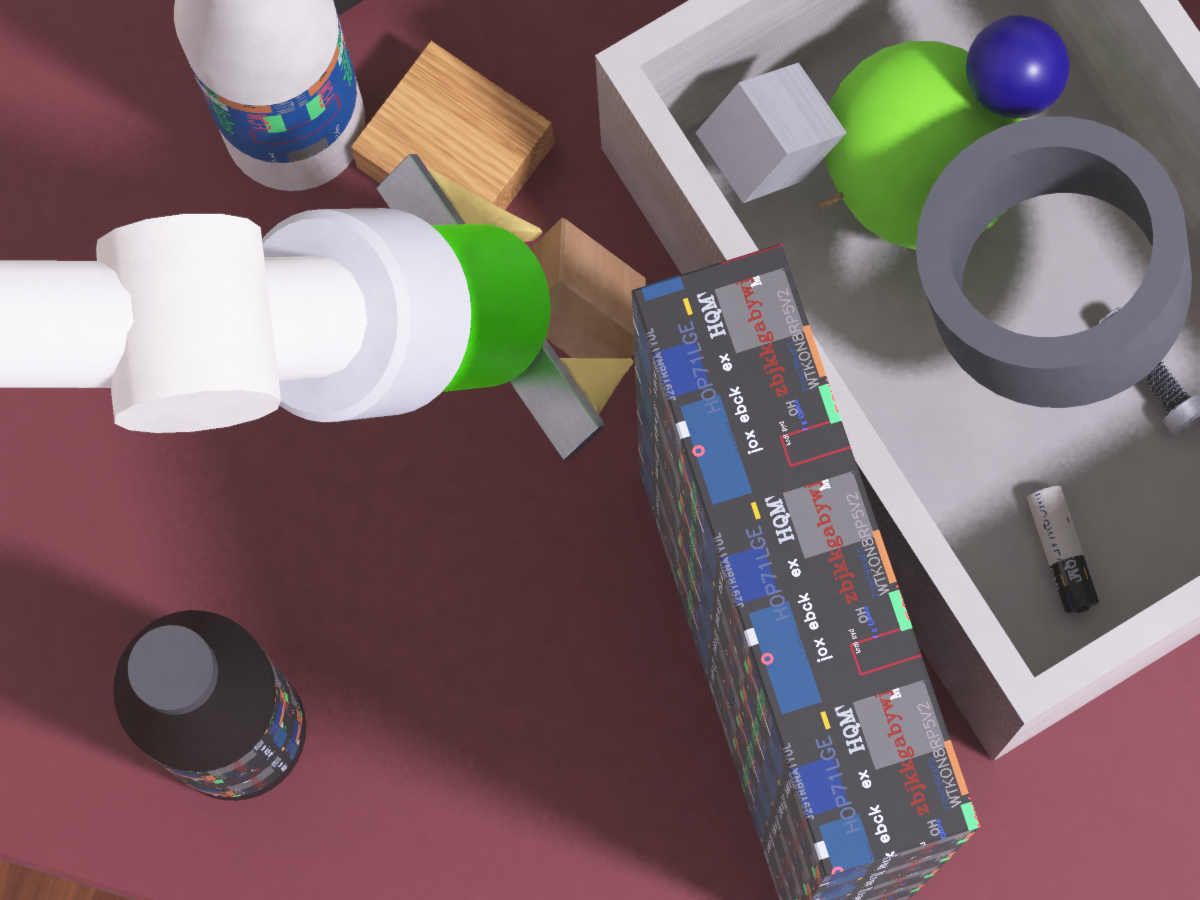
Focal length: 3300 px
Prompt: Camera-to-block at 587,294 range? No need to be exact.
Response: From the viewpoint of this photo, the block at 587,294 is 124cm away.

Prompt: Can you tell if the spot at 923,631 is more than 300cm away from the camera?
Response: Nope

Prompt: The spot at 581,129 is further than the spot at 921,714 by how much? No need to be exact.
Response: The camera's distance to the spot at 581,129 is greater than its distance to the spot at 921,714 by 35cm.

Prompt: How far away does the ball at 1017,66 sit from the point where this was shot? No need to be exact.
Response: The camera sees the ball at 1017,66 at a depth of 126cm.

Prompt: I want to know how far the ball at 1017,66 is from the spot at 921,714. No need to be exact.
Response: distance from the ball at 1017,66 to the spot at 921,714 is roughly 33cm

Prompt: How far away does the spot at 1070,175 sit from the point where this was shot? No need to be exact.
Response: From the viewpoint of this photo, the spot at 1070,175 is 127cm away.

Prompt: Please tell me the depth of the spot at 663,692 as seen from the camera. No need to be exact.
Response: From the viewpoint of this photo, the spot at 663,692 is 133cm away.

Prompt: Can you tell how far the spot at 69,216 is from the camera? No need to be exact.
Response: Relative to the camera, the spot at 69,216 sits at a depth of 137cm.

